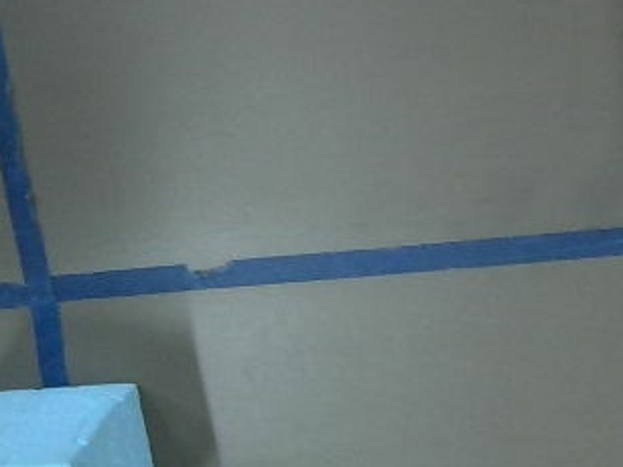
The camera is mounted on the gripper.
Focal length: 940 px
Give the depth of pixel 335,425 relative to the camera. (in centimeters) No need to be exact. 34 centimeters
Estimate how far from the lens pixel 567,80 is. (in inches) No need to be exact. 12 inches
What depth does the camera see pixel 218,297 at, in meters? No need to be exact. 0.34 meters
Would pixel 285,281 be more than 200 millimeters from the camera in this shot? Yes
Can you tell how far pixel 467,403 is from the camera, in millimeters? 333 millimeters
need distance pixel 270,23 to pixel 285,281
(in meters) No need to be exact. 0.09 meters
